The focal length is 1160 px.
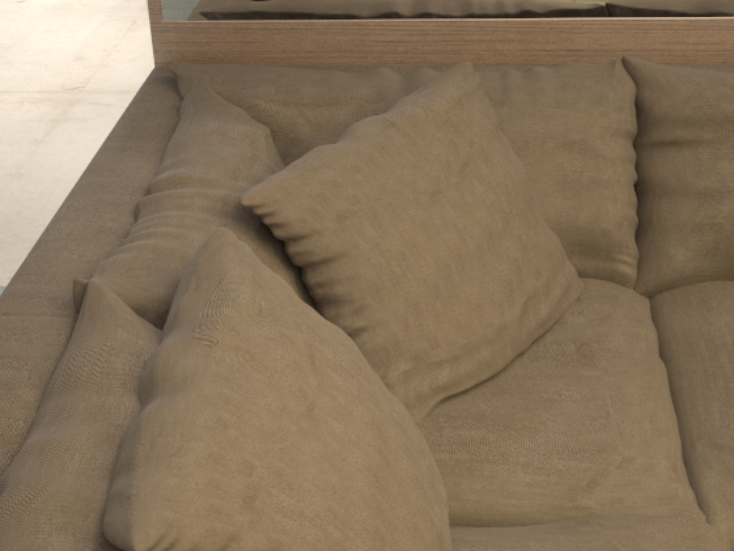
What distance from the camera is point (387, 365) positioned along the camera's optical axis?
4.75ft

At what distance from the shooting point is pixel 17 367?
1.19m

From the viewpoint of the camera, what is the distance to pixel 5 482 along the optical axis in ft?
3.34

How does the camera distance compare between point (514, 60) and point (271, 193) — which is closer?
point (271, 193)

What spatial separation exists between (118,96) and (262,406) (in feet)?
8.52

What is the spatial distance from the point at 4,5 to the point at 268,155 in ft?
10.2

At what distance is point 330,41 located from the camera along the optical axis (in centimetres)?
196

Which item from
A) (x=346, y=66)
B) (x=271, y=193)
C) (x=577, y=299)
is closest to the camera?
(x=271, y=193)

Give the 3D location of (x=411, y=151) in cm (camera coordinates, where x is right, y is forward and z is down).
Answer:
(6, 153, -16)

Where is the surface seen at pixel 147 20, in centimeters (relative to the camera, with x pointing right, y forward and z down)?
(-80, 412, -93)

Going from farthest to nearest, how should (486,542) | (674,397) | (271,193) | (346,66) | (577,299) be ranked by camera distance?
(346,66)
(577,299)
(674,397)
(271,193)
(486,542)

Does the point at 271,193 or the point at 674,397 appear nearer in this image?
the point at 271,193

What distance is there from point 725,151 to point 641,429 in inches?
18.8

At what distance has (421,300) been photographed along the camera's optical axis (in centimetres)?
146

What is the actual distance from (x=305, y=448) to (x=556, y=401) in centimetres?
51

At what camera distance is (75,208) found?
1499mm

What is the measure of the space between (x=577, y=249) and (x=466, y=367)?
13.1 inches

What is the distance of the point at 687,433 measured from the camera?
1479 millimetres

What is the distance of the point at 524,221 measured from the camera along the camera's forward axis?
5.23 feet

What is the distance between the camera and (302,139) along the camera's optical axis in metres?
1.72

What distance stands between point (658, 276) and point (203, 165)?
2.27 ft

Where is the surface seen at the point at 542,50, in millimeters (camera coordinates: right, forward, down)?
(294, 1937, -378)

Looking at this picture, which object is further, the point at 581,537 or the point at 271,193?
the point at 271,193
